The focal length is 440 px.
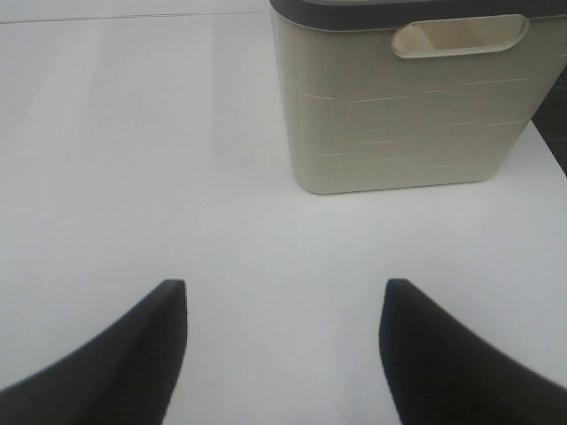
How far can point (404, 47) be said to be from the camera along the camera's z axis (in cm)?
32.6

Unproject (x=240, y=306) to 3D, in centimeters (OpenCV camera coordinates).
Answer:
(-3.8, 9.7, 39.1)

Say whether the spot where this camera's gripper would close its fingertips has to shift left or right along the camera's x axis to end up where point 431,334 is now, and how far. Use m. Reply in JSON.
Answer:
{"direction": "right", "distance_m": 0.029}

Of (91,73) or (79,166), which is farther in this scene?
(91,73)

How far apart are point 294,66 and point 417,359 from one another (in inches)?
10.80

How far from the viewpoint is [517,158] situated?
0.500 meters

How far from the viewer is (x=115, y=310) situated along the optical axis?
1.272ft

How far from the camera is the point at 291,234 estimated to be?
17.26 inches

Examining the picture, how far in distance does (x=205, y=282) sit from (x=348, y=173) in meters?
0.171

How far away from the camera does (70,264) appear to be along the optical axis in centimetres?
41.7

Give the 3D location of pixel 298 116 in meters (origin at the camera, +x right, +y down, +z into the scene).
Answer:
(0.012, -0.069, 0.378)

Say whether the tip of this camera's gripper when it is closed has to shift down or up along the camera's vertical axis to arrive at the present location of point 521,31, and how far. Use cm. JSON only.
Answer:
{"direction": "up", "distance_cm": 14.6}

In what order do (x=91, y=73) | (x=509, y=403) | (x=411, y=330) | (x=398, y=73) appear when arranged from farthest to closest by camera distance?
(x=91, y=73), (x=398, y=73), (x=411, y=330), (x=509, y=403)

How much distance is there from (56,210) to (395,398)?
1.428 feet

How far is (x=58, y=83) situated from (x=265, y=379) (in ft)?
1.542

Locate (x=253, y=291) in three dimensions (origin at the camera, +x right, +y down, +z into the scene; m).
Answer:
(-0.027, 0.085, 0.400)

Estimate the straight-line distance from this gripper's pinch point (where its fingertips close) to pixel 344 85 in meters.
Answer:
0.253

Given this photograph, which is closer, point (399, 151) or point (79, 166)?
point (399, 151)

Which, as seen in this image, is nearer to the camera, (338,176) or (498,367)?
(498,367)

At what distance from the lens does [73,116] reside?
547 millimetres

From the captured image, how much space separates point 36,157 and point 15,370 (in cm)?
24.3

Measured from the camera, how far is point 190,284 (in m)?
0.405

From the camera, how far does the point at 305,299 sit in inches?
15.52

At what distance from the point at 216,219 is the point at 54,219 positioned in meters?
0.162

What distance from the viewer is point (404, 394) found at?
103mm

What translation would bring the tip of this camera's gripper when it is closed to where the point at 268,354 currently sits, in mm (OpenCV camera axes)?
(-12, 98, 244)

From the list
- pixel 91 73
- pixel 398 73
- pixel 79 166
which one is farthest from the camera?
pixel 91 73
